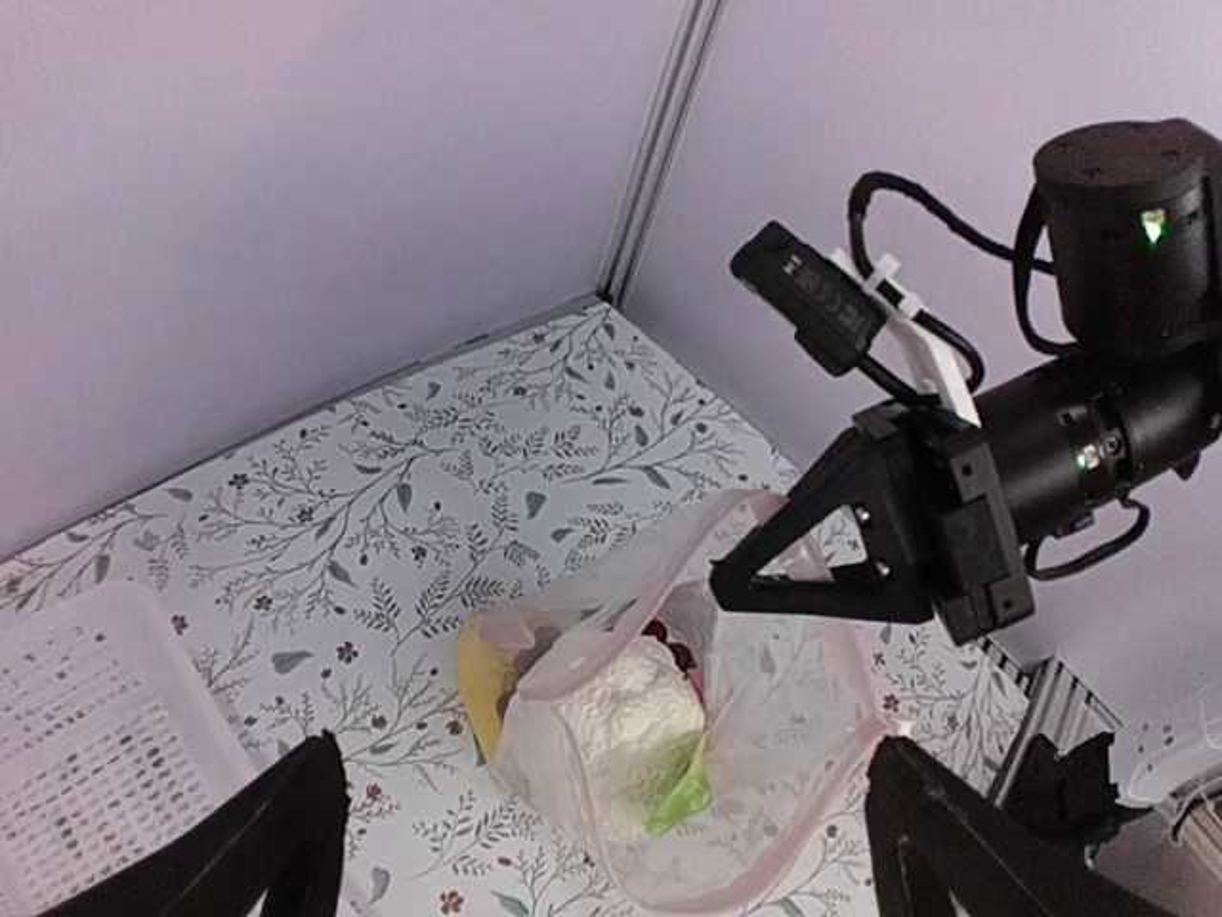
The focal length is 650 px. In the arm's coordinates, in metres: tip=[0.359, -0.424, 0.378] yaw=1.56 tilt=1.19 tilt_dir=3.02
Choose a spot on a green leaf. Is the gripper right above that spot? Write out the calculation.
Green leaf: at (281, 660)
Going straight down, the gripper lands at: (456, 885)
Error right in the picture ≈ -0.150 m
Error up in the picture ≈ 0.146 m
Picture right, in the arm's axes = (cos(yaw), sin(yaw)) = (cos(1.56), sin(1.56)) = (0.011, 1.000)
Picture up, in the arm's axes = (-sin(yaw), cos(yaw)) = (-1.000, 0.011)
Move = error right × picture right + error up × picture up = -0.150 × (0.011, 1.000) + 0.146 × (-1.000, 0.011) = (-0.148, -0.148) m
New position = tip + move = (0.359, -0.424) + (-0.148, -0.148) = (0.211, -0.572) m
Distance to move = √((-0.148)² + (-0.148)²) = 0.209 m
Lined up (within 0.02 m)? 0.209 ≥ 0.02, so no
